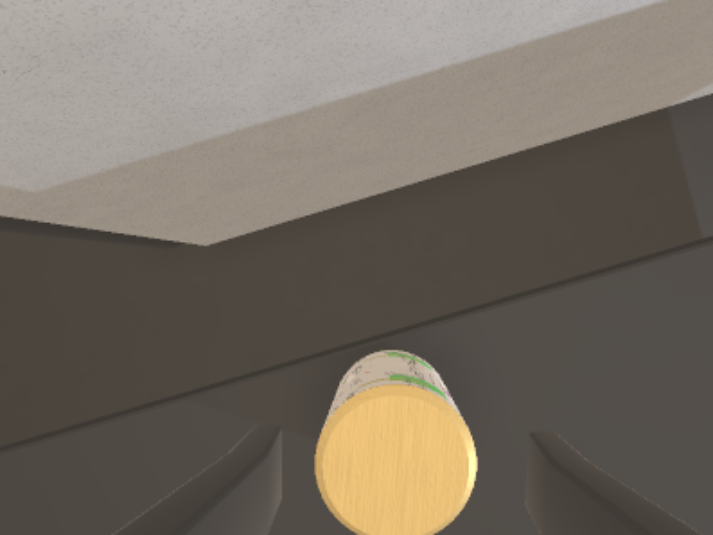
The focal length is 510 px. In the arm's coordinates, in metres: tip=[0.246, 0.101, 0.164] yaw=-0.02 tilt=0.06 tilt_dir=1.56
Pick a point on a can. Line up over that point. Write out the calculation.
Can: pixel (394, 451)
Going straight down, the gripper lands at: (391, 348)
Error right in the image ~ 0.001 m
Error up in the image ~ -0.030 m
Image right, in the arm's axes = (cos(yaw), sin(yaw)) = (cos(-0.02), sin(-0.02)) = (1.000, -0.020)
Image up, in the arm's axes = (-sin(yaw), cos(yaw)) = (0.020, 1.000)
Move = error right * image right + error up * image up = 0.001 * (1.000, -0.020) + (-0.030) * (0.020, 1.000) = (0.000, -0.030) m
Target = tip + move = (0.246, 0.101) + (0.000, -0.030) = (0.246, 0.071) m
Length of the move = sqrt(0.000**2 + (-0.030)**2) = 0.030 m
Already lined up (within 0.02 m)? 0.030 >= 0.02, so no
